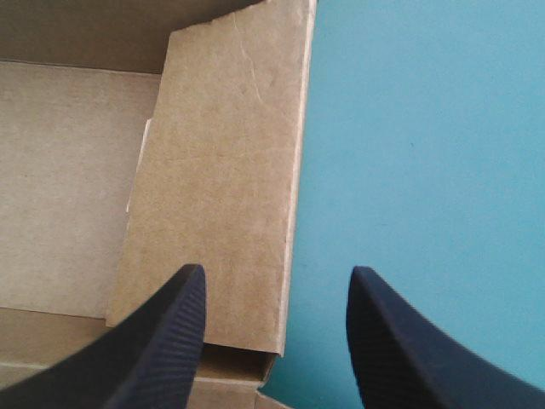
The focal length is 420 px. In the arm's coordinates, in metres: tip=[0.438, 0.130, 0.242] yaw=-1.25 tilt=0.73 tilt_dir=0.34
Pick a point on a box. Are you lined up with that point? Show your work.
Box: at (213, 192)
Going straight down, the gripper lands at: (275, 309)
Offset right in the picture ≈ -0.031 m
Offset up in the picture ≈ 0.057 m
Picture right, in the arm's axes = (cos(yaw), sin(yaw)) = (cos(-1.25), sin(-1.25)) = (0.315, -0.949)
Picture up, in the arm's axes = (-sin(yaw), cos(yaw)) = (0.949, 0.315)
Move = offset right × picture right + offset up × picture up = -0.031 × (0.315, -0.949) + 0.057 × (0.949, 0.315) = (0.044, 0.047) m
New position = tip + move = (0.438, 0.130) + (0.044, 0.047) = (0.482, 0.177) m
Length of the move = √(0.044² + 0.047²) = 0.064 m
Lined up (within 0.02 m)? 0.064 ≥ 0.02, so no
